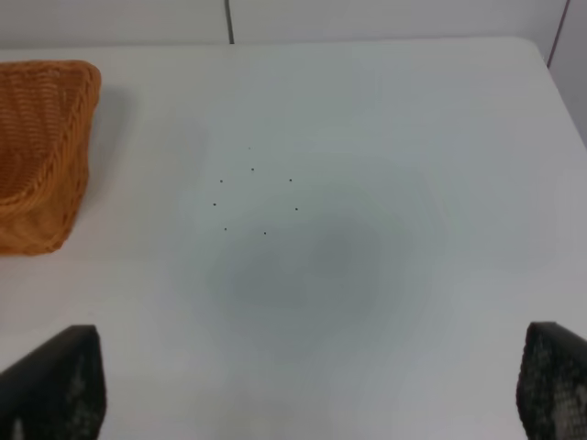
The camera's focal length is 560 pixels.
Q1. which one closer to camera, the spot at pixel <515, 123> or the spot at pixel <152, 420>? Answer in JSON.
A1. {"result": "spot at pixel <152, 420>"}

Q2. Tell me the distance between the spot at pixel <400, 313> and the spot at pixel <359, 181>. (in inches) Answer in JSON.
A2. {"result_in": 5.9}

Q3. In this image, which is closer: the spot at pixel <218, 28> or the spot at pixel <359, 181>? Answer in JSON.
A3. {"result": "spot at pixel <359, 181>"}

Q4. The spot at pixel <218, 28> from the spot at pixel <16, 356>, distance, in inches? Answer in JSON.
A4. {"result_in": 18.3}

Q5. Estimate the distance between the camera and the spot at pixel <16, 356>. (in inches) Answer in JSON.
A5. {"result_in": 16.3}

